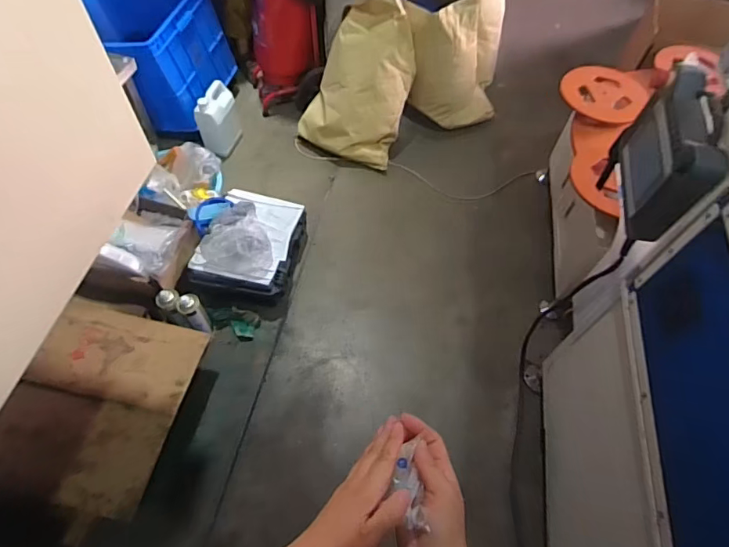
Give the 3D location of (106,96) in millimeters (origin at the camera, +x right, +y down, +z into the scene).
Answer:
(-390, -266, 704)

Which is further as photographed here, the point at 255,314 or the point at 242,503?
the point at 255,314

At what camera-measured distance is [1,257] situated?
0.60 m

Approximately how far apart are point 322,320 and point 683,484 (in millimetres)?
1109

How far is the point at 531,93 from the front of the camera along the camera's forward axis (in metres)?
2.28

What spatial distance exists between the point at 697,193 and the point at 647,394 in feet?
1.22

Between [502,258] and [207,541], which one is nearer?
[207,541]

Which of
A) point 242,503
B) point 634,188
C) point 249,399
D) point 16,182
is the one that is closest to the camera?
point 16,182

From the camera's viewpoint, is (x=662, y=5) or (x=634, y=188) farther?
(x=662, y=5)

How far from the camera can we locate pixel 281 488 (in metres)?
1.36

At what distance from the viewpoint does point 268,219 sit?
1.62 meters

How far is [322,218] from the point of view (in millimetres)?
1828

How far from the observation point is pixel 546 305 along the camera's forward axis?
5.529 ft

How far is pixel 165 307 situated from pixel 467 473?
1.07 meters

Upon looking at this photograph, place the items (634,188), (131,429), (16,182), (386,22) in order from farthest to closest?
1. (386,22)
2. (131,429)
3. (634,188)
4. (16,182)

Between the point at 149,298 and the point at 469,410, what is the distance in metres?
1.07

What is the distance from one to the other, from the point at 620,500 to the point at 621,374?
0.26m

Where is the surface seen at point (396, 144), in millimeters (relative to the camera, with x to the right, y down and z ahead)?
(149, -595, 2153)

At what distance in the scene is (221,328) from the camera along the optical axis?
1.53 meters

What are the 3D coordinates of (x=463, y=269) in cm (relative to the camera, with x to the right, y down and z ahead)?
(36.9, -1.6, 171.7)

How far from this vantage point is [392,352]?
1.60 meters

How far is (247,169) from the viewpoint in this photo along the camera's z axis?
198.1cm

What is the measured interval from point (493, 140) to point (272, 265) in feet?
4.03
